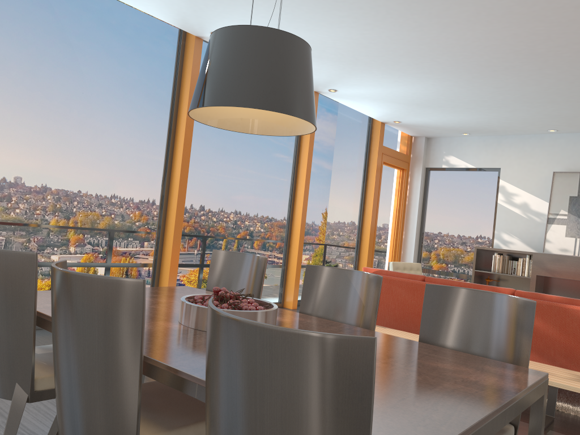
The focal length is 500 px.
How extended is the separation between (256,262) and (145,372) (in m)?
1.58

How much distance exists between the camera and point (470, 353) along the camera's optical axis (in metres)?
2.24

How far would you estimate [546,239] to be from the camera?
7.94m

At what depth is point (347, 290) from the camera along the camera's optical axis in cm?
271

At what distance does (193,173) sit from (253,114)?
11.6 ft

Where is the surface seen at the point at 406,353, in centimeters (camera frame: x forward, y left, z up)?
(200, -46, -56)

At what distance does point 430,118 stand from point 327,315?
243 inches

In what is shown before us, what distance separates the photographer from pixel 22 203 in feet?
14.5

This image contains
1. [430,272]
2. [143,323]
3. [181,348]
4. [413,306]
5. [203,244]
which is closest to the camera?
[143,323]

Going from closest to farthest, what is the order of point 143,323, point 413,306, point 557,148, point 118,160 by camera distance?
1. point 143,323
2. point 413,306
3. point 118,160
4. point 557,148

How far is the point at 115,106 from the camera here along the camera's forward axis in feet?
16.6

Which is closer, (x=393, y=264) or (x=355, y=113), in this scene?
(x=393, y=264)

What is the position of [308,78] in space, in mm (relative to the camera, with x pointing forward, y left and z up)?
(2106, -77, 565)

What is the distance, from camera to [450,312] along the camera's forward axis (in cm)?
231

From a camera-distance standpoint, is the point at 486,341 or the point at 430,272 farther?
the point at 430,272

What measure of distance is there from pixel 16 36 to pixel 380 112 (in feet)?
17.7

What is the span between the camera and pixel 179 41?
560cm

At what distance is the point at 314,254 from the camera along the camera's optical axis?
7817 mm

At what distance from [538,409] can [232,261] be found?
1932 millimetres

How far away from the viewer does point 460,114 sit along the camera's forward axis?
25.3 ft

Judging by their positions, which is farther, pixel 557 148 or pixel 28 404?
pixel 557 148

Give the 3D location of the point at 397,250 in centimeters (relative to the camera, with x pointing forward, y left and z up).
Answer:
(958, -206, -71)

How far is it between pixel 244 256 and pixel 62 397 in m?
1.74
